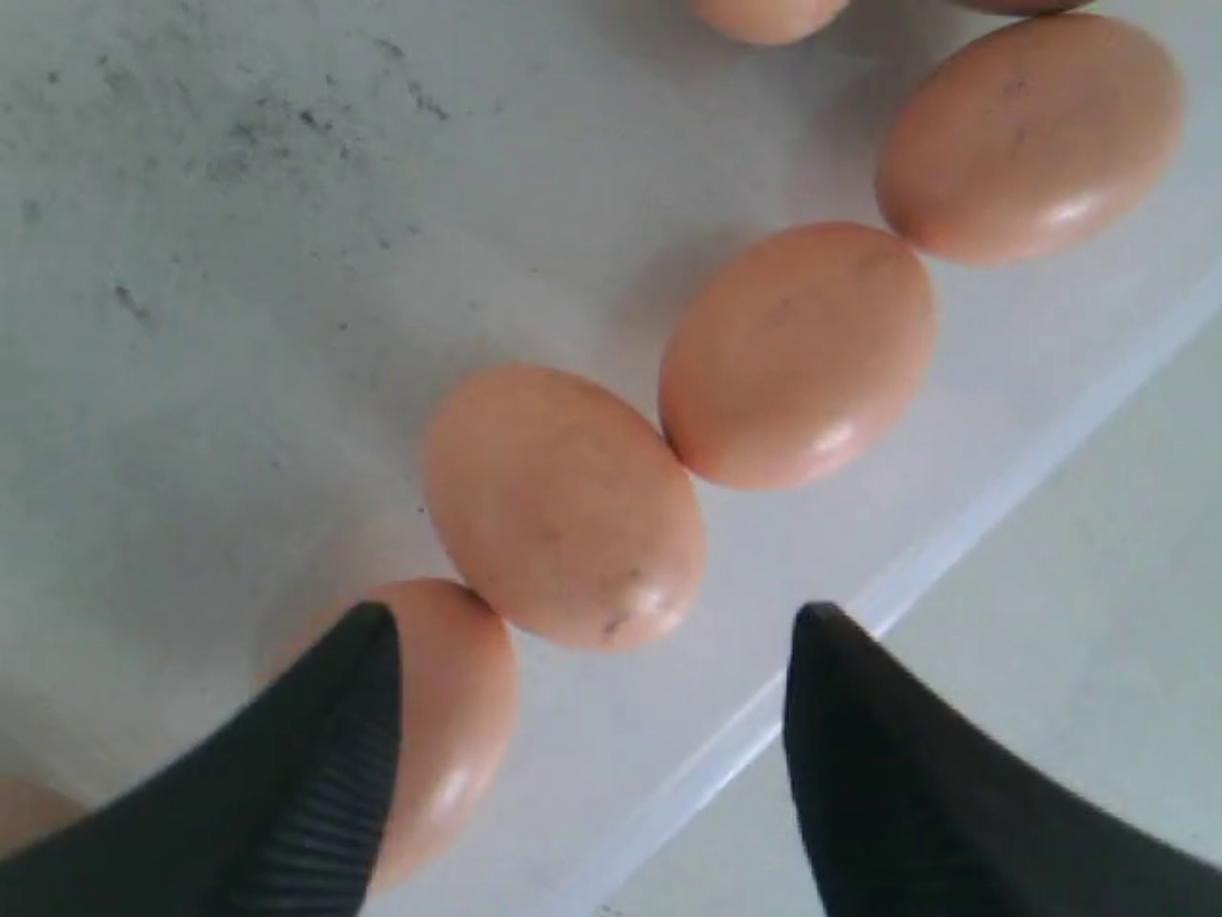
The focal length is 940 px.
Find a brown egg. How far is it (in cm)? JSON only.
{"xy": [799, 354], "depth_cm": 15.9}
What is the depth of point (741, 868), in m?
0.218
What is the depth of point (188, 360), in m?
0.172
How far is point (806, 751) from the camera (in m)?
0.108
